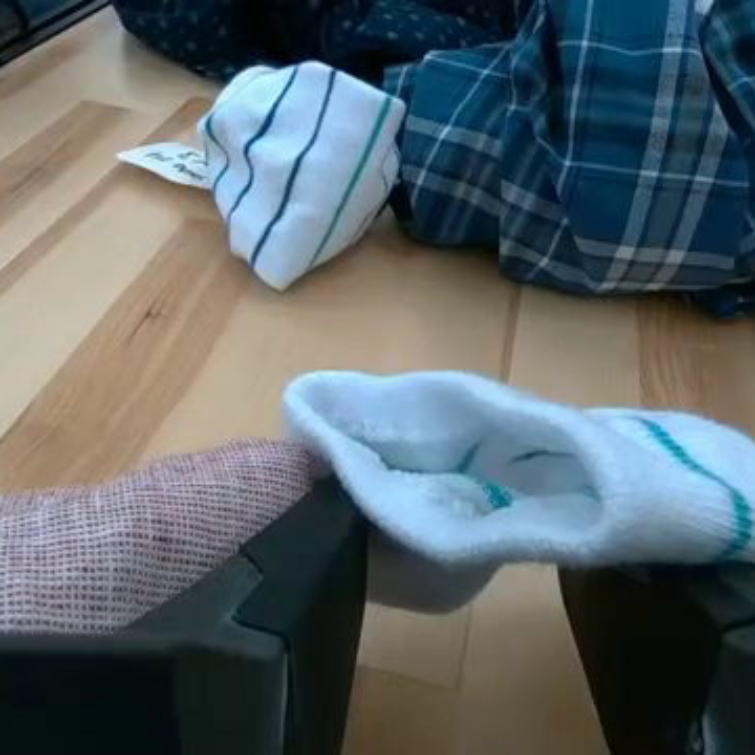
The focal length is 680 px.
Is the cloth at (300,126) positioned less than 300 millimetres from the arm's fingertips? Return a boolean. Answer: true
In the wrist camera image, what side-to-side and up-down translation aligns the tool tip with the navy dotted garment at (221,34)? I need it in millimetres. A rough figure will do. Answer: 99 millimetres to the left, 101 millimetres up
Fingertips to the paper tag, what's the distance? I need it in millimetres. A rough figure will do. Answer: 240 millimetres
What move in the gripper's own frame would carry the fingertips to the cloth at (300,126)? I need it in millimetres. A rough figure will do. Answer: 42 millimetres to the left, 56 millimetres up, 158 millimetres forward
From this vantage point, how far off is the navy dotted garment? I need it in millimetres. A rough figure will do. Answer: 351 millimetres
